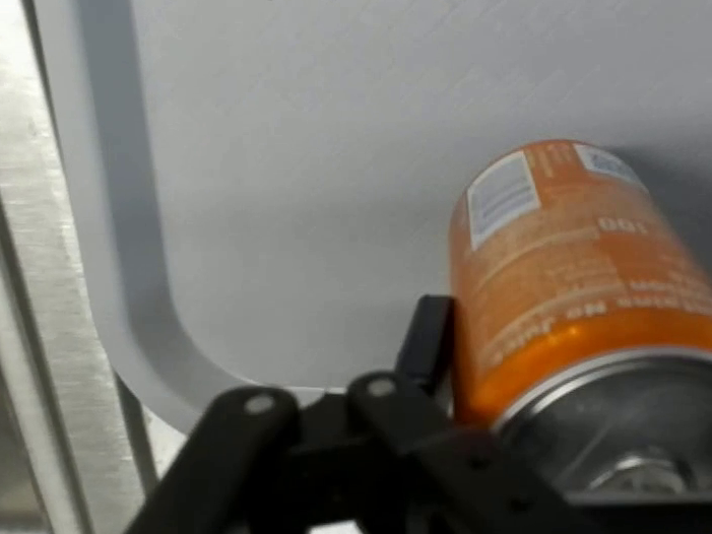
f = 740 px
Prompt: Depth of pixel (659, 98) from the viewer? Answer in a sentence.
Response: It's 208 millimeters away.

Prompt: Report the depth value at pixel (508, 301). Tell me briefly.
Response: Depth: 137 millimeters.

Prompt: What's the depth of pixel (606, 441) in this frame? Tell me briefly.
Response: Somewhere near 121 millimeters.

Prompt: Camera distance of pixel (440, 509)? Tell me briefly.
Response: Somewhere near 90 millimeters.

Prompt: i need the depth for pixel (549, 234)
Answer in a sentence.
Response: I'd estimate 150 millimeters.

Prompt: Is distance camera to pixel (165, 66) smaller than 120 millimeters? True or false?
Response: False

